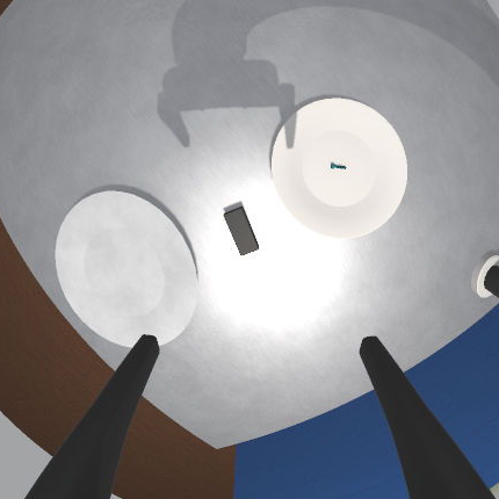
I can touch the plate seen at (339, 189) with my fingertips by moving 10.1 centimeters to the right, 4.6 centimeters up and 23.8 centimeters forward.
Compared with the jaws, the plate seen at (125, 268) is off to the left.
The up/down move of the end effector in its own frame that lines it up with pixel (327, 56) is 23.3 centimeters up.
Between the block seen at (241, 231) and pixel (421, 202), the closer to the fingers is the block seen at (241, 231).
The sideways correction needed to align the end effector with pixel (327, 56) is 8.7 centimeters to the right.
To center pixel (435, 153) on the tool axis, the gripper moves 25.7 centimeters to the right and 11.8 centimeters up.
